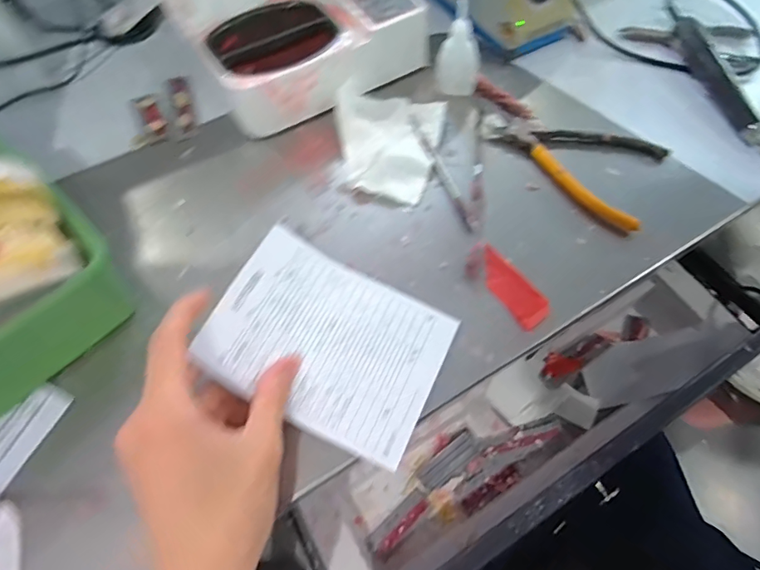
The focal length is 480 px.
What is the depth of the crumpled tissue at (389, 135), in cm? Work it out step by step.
Edge pixels: (333, 111), (441, 139)
Physical size parallel to the image plane ≈ 9.5 cm
Size in the image = √((441 − 333)² + (139 − 111)²) = 112 px
Depth = focal length × physical size / size in the image = 480 × 9.5 / 112 = 40.7 cm
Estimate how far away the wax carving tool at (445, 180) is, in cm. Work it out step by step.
Edge pixels: (409, 115), (474, 229)
Physical size parallel to the image plane ≈ 10.9 cm
Size in the image = √((474 − 409)² + (229 − 115)²) = 131 px
Depth = focal length × physical size / size in the image = 480 × 10.9 / 131 = 39.9 cm
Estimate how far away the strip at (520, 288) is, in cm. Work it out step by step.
Edge pixels: (483, 249), (548, 314)
Physical size parallel to the image plane ≈ 6.6 cm
Size in the image = √((548 − 483)² + (314 − 249)²) = 92 px
Depth = focal length × physical size / size in the image = 480 × 6.6 / 92 = 34.4 cm
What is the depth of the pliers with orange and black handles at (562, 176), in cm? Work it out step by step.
Edge pixels: (484, 120), (639, 228)
Physical size parallel to the image plane ≈ 16.1 cm
Size in the image = √((639 − 484)² + (228 − 120)²) = 189 px
Depth = focal length × physical size / size in the image = 480 × 16.1 / 189 = 40.9 cm
